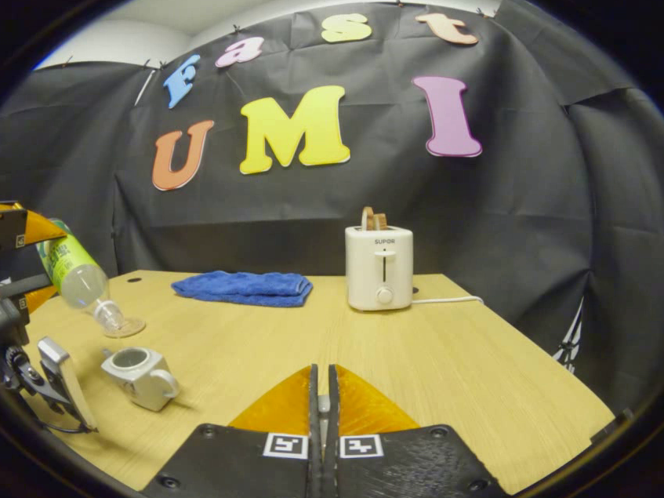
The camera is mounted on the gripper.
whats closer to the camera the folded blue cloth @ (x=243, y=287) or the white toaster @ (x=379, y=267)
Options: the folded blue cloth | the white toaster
the white toaster
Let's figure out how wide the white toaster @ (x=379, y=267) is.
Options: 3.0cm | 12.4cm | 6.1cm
12.4cm
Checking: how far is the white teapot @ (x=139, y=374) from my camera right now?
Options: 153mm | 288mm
153mm
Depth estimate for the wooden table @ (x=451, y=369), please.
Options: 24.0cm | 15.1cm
24.0cm
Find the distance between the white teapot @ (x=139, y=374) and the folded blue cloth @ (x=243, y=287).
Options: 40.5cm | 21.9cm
40.5cm
